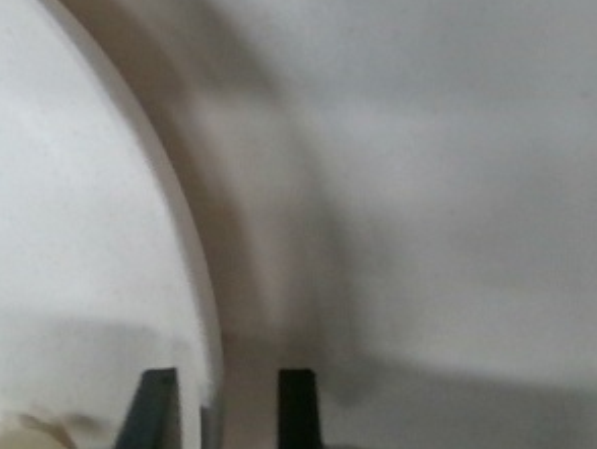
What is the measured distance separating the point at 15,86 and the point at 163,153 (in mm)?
44

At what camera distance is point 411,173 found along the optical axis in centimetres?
14.8

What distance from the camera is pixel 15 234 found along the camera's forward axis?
0.194 metres

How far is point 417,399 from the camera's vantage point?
16.0 cm

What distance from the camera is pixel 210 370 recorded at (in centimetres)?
15.4

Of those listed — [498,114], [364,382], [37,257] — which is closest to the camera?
[498,114]

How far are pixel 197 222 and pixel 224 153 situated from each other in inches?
0.70

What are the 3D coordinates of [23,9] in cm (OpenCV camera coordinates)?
(-6.1, -4.8, 16.8)

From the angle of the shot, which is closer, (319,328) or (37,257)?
(319,328)

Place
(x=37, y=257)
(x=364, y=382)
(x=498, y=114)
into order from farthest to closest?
(x=37, y=257), (x=364, y=382), (x=498, y=114)

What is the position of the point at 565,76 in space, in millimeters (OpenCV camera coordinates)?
(45, -25, 131)

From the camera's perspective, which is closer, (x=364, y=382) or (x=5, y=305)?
(x=364, y=382)

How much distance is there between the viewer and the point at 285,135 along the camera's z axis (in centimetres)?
15.8

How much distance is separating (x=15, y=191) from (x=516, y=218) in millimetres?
118

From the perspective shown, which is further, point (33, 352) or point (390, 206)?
point (33, 352)

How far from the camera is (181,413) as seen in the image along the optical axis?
17.4 cm

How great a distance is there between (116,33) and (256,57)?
0.119 ft

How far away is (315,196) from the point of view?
15.8cm

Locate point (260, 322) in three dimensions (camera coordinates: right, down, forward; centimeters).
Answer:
(-0.8, 2.0, 17.3)

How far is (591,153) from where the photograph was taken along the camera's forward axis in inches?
5.21

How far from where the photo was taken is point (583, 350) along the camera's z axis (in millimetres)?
142

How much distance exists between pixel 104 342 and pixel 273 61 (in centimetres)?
8.1

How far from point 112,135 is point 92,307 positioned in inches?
1.73
